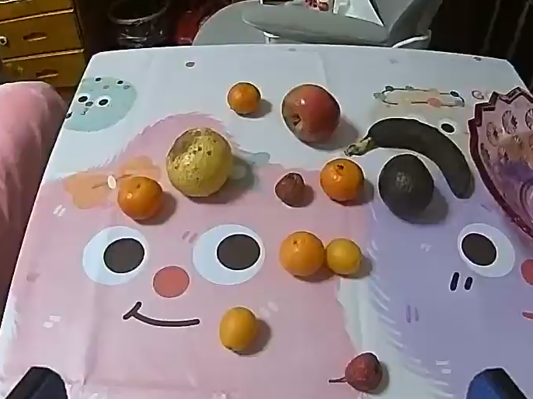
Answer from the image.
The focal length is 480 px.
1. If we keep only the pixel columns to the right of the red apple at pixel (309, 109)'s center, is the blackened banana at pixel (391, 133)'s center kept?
yes
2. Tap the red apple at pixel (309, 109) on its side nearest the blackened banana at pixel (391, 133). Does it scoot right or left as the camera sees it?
left
